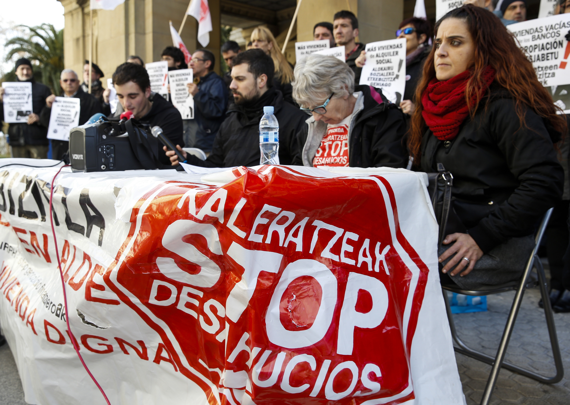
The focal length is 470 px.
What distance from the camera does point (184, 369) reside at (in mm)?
1354

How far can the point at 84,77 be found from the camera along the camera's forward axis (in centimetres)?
793

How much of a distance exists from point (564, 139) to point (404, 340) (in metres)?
1.54

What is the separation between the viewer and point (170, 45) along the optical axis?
990cm

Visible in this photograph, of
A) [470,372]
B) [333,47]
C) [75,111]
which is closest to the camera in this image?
[470,372]

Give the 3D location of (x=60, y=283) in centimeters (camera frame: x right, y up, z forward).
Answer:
(-90, -33, 186)

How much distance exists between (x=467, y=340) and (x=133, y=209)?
7.38 feet

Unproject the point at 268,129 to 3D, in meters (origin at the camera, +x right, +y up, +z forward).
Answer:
(-0.11, 0.49, 3.13)

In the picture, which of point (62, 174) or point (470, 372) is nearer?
point (62, 174)

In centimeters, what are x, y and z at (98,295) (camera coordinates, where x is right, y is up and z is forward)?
(-62, -31, 155)

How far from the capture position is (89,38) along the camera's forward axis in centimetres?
1065

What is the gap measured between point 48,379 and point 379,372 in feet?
4.49

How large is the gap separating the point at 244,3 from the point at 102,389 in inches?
591

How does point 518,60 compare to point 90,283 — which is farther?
point 518,60

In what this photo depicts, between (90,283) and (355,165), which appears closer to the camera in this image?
(90,283)

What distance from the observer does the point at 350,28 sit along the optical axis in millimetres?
4621

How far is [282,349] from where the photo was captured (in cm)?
116

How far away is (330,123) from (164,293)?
1.80m

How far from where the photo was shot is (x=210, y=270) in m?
1.23

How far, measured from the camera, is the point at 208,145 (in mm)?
5449

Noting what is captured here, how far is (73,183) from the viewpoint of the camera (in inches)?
73.4

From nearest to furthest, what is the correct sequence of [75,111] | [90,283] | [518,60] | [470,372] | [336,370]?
[336,370] → [90,283] → [518,60] → [470,372] → [75,111]

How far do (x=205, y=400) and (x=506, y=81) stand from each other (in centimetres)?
166
